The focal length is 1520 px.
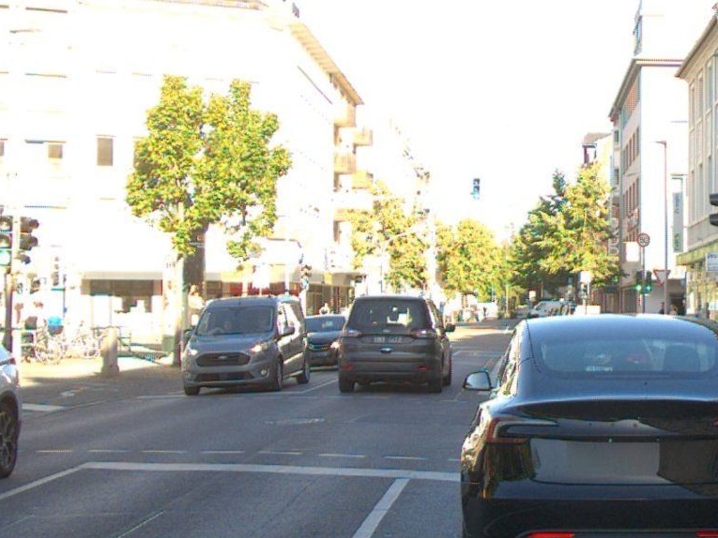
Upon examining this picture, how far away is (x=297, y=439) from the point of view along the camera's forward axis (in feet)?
57.2

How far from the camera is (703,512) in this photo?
720cm

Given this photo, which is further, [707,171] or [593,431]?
[707,171]

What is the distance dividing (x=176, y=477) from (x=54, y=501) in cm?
158

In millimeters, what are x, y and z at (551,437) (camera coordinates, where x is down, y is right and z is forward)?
(796, 948, 7465)

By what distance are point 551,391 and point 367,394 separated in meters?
18.9

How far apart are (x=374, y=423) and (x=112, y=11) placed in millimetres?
63535

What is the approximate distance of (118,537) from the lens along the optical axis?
10.3m

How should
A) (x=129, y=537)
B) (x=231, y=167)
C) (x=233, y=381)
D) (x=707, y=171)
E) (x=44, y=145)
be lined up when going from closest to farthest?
(x=129, y=537)
(x=233, y=381)
(x=231, y=167)
(x=707, y=171)
(x=44, y=145)

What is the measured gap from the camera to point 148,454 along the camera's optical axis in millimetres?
16407

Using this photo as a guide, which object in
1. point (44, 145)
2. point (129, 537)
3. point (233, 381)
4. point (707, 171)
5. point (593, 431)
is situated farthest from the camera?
point (44, 145)

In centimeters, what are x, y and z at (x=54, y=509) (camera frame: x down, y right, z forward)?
(175, -230, 1206)

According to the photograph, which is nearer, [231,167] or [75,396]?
[75,396]

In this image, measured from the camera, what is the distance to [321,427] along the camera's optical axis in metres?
19.2

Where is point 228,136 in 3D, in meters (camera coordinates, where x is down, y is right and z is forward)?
(-3.33, -3.36, 40.82)

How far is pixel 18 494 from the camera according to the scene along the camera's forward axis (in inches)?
513

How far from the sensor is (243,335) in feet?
97.4

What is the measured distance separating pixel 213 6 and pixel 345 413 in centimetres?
6276

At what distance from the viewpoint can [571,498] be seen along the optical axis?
7318mm

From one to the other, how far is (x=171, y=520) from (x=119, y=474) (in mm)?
3338

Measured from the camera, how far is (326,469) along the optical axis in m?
14.2

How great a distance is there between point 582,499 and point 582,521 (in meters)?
0.12
